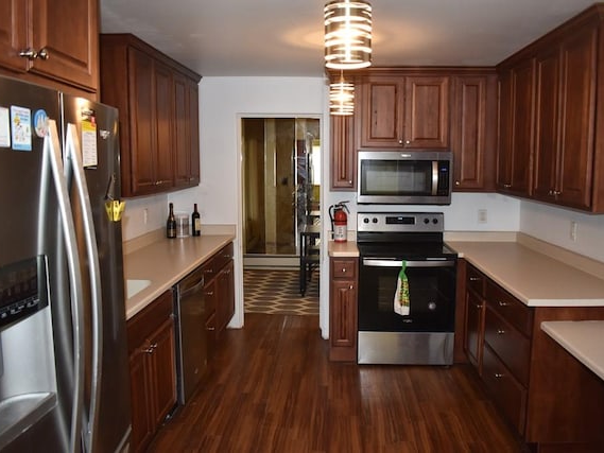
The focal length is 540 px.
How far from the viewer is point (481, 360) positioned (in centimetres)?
365

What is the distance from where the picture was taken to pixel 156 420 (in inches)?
115

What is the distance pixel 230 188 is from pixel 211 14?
7.52ft

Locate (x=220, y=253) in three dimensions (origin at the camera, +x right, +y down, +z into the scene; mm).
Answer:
(-668, 217, 4446)

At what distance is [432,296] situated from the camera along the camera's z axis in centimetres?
412

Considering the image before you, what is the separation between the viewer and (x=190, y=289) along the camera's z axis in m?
3.44

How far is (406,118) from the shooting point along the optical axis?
14.1 feet

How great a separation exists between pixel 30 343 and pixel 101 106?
0.74 meters

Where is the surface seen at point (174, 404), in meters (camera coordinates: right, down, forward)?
(-0.78, 1.10, 3.35)

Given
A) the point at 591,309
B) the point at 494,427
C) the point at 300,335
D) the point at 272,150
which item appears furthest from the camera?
the point at 272,150

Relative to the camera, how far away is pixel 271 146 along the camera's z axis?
8.01 meters

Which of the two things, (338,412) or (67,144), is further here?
(338,412)

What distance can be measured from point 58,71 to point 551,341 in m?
2.47

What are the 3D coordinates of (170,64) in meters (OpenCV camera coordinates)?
(-0.96, -1.19, 3.99)

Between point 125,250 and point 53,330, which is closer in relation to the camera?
point 53,330

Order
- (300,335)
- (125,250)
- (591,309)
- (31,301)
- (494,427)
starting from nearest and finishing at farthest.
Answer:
(31,301) → (591,309) → (494,427) → (125,250) → (300,335)

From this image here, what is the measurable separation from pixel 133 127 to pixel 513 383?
2647 mm

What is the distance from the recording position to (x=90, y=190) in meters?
1.61

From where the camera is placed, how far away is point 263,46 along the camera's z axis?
11.6 feet

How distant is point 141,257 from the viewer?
3.80 metres

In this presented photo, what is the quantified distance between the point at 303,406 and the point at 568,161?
2.18m

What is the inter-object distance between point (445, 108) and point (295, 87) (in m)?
1.35

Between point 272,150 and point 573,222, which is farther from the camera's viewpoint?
point 272,150
